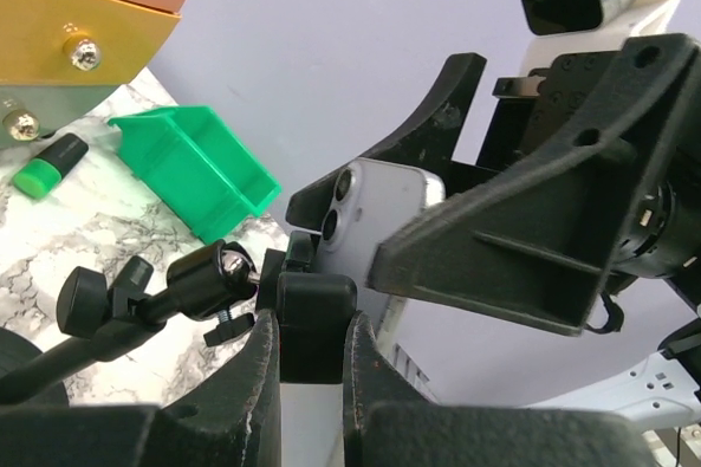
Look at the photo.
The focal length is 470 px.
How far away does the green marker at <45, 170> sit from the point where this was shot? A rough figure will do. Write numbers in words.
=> Thirty-nine centimetres.
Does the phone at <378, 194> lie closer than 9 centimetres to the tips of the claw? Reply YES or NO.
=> YES.
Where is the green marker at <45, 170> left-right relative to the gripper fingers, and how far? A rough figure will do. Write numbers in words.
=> Twenty-four centimetres to the left.
